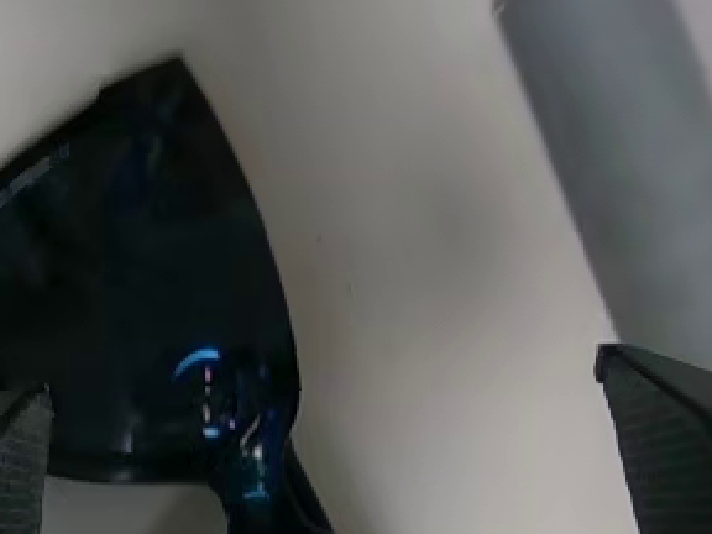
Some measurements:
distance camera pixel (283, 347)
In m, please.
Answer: about 0.184 metres
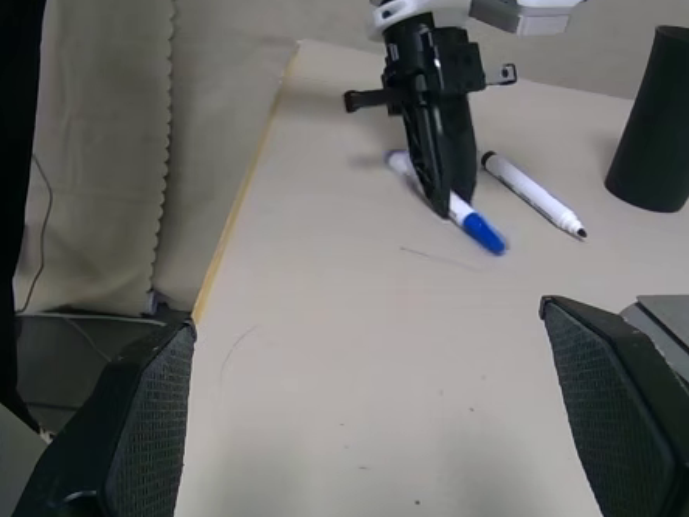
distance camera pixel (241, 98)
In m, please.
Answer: about 0.958 metres
